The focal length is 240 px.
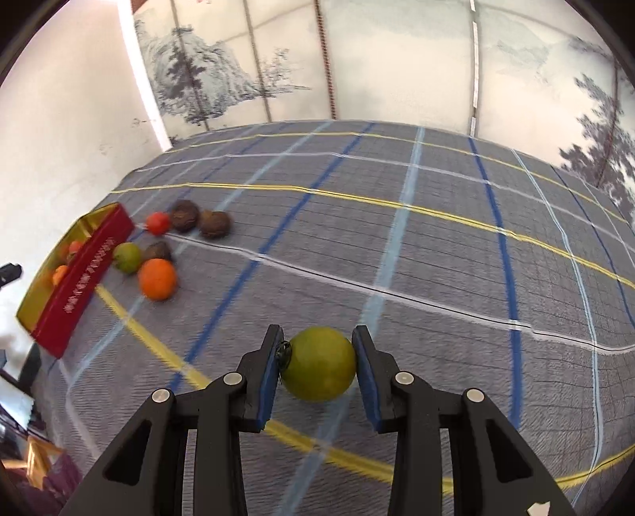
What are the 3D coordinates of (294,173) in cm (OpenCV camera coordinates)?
(-2.9, -12.8, 30.7)

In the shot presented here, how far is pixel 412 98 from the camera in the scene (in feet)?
1.98

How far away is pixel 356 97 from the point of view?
68.4 cm

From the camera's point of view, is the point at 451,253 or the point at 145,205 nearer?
the point at 451,253

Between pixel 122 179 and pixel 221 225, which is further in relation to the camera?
pixel 122 179

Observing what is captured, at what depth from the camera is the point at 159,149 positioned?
1.47 m

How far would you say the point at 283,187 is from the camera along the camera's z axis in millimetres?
284

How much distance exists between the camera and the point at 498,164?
287 millimetres

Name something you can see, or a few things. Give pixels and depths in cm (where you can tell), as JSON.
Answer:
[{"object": "grey checked cloth", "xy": [437, 258], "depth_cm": 17.8}, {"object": "green fruit", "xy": [320, 363], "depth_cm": 9.4}, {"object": "tin", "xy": [85, 270]}]

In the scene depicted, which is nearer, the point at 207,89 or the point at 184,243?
the point at 184,243

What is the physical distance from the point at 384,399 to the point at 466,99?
33.52 inches

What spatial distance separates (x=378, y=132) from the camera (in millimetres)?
398

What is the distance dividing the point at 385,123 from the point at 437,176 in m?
0.27

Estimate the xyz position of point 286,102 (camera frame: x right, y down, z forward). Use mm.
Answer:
(-134, -753, 905)

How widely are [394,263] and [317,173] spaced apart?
17.8 centimetres

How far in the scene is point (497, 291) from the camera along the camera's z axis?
148 mm

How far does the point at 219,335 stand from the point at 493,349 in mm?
186

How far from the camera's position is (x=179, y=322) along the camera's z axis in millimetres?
168
